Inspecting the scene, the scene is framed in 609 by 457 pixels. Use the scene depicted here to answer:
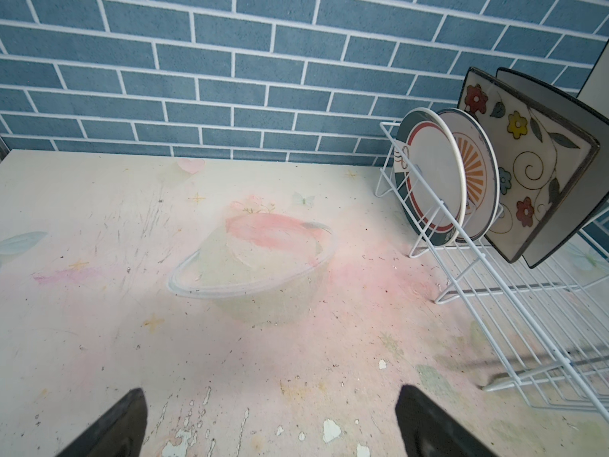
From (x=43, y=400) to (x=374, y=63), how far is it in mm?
629

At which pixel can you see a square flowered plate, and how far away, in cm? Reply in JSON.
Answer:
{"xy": [524, 166], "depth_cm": 37.7}

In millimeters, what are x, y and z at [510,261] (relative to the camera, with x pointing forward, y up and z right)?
(437, -49, 313)

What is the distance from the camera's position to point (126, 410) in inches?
2.63

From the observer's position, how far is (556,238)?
383 millimetres

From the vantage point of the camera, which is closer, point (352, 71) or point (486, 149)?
point (486, 149)

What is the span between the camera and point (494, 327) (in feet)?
1.30

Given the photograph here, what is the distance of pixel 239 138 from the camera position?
509 millimetres

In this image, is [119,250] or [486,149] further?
[486,149]

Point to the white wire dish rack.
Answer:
(548,316)

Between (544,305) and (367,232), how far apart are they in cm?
28.7

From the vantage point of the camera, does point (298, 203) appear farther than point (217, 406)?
Yes

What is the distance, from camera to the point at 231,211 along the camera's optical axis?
0.42m

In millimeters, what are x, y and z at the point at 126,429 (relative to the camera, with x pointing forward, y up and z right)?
(64, -54, -51)

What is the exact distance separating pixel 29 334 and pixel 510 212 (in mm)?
636

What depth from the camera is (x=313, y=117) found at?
0.53 metres

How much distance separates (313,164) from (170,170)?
28.8 cm

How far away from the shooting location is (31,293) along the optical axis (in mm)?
264

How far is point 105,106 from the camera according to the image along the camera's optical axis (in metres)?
0.41
